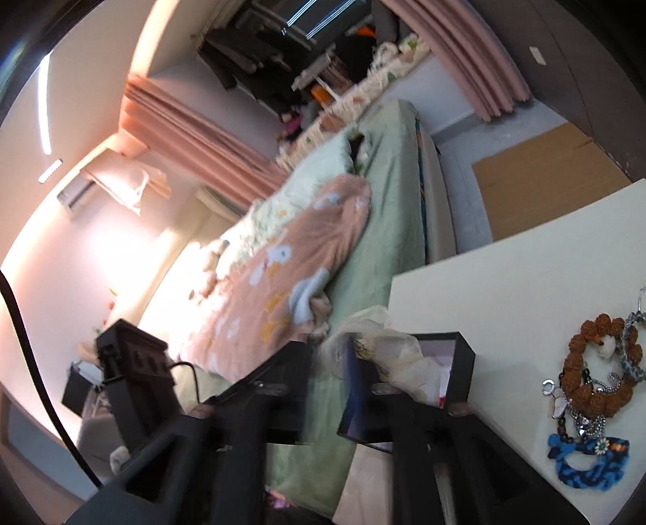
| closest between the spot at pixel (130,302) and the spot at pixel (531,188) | the spot at pixel (531,188) |
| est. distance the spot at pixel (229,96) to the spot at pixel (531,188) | 2.53 m |
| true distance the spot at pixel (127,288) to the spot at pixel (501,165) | 2.78 m |
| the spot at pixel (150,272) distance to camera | 1.82 m |
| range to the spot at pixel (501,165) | 0.86 m |
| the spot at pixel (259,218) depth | 1.23 m |
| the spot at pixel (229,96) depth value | 1.82 m |
